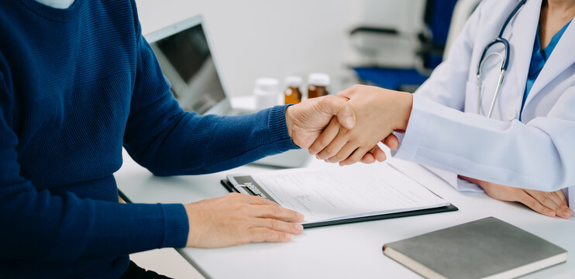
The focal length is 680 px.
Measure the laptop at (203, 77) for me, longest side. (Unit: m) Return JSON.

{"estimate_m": 0.326}

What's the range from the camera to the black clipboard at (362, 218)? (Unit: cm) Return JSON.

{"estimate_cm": 89.7}

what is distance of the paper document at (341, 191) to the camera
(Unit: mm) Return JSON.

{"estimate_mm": 962}

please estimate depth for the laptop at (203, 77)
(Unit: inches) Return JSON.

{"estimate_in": 48.7}

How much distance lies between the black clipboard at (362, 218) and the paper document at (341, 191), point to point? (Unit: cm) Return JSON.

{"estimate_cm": 7.5}

